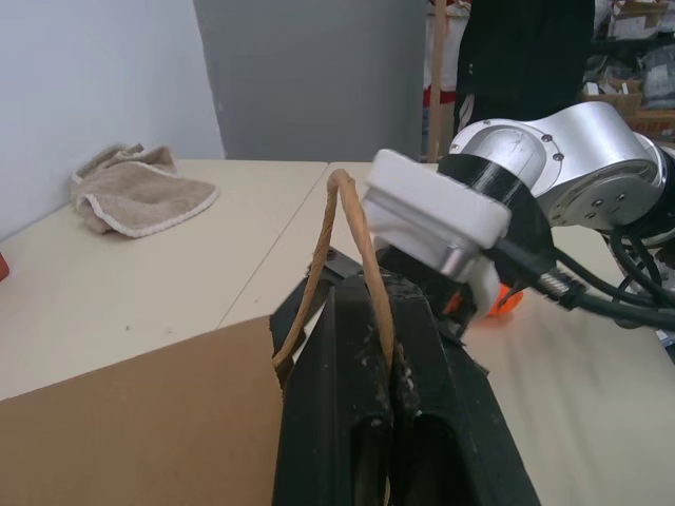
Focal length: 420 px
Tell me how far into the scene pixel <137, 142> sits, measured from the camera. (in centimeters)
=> Close to 87.7 centimeters.
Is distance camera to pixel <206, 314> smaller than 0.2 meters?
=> no
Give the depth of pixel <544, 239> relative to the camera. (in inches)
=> Around 7.9 inches.
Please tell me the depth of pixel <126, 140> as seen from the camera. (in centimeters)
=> It's roughly 84.6 centimeters from the lens.
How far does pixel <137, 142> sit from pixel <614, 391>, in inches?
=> Roughly 35.8 inches.
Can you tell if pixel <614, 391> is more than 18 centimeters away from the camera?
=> yes
